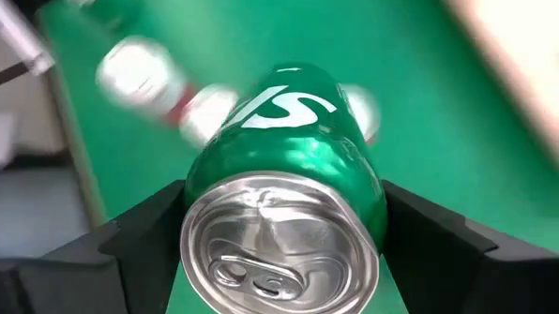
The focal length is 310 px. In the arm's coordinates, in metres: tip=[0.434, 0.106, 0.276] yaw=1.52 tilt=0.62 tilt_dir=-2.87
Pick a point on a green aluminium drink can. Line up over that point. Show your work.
Green aluminium drink can: pixel (281, 180)
Where the gripper would land: (286, 196)
Error right in the picture: about 0.004 m
Error up in the picture: about 0.002 m
Picture right, in the arm's axes = (cos(yaw), sin(yaw)) = (cos(1.52), sin(1.52)) = (0.051, 0.999)
Picture up, in the arm's axes = (-sin(yaw), cos(yaw)) = (-0.999, 0.051)
Move = error right * picture right + error up * picture up = 0.004 * (0.051, 0.999) + 0.002 * (-0.999, 0.051) = (-0.002, 0.004) m
New position = tip + move = (0.434, 0.106) + (-0.002, 0.004) = (0.432, 0.110) m
Length of the move = sqrt((-0.002)^2 + 0.004^2) = 0.004 m
Already lined up (within 0.02 m)? 0.004 < 0.02, so yes
